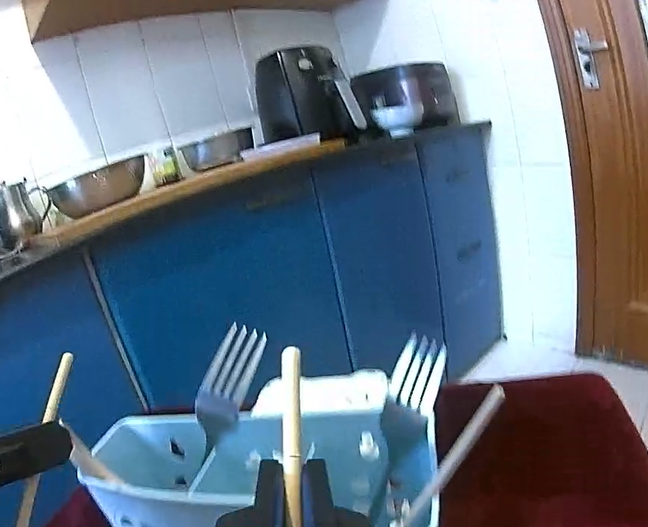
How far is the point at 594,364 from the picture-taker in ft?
4.419

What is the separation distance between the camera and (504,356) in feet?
5.034

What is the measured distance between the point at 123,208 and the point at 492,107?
1.199 m

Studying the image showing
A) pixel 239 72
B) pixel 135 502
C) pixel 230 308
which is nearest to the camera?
pixel 135 502

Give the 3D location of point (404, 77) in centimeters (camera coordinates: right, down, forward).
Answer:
(24.3, -56.1, 129.0)

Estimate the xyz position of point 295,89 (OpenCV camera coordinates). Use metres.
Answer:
(-0.067, -0.455, 1.142)

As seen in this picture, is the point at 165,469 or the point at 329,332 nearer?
the point at 165,469

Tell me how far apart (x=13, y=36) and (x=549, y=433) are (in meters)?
1.363

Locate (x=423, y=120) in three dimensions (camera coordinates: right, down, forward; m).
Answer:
(0.285, -0.417, 1.266)

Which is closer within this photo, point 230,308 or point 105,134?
point 230,308

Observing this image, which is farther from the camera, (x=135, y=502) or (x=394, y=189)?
(x=394, y=189)

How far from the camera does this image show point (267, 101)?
122.0 cm

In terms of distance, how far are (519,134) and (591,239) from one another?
1.300 ft

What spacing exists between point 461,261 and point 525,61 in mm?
679

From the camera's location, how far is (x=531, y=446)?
0.349 metres

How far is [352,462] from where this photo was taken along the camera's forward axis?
233mm

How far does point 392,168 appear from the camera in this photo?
110.7 centimetres

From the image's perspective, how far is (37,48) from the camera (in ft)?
3.121

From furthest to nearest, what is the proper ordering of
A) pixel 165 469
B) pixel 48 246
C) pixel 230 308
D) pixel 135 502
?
pixel 230 308 → pixel 48 246 → pixel 165 469 → pixel 135 502

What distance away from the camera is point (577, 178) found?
1251 mm

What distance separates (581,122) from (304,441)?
1338 mm

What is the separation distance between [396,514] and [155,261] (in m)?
0.588

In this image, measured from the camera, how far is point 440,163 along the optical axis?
1.256 meters
